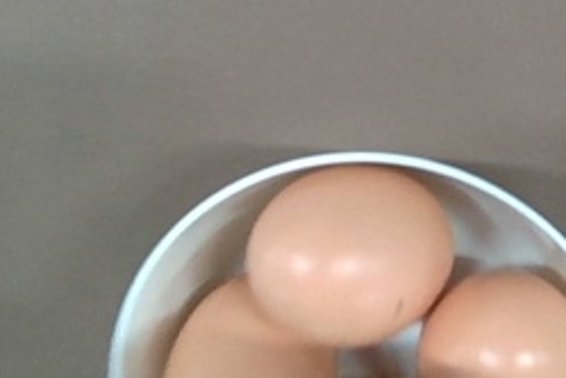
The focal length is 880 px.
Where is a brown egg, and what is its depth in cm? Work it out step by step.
Location: (348, 249)
Endpoints: (248, 256), (453, 256)
Apparent size = 453 − 248 = 205 px
Real size ≈ 4.5 cm
Depth = focal length × real size ÷ apparent size = 880 × 4.5 ÷ 205 = 19.3 cm
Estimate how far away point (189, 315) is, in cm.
21.2
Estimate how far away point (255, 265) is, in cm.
18.8
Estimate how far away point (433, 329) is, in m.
0.200
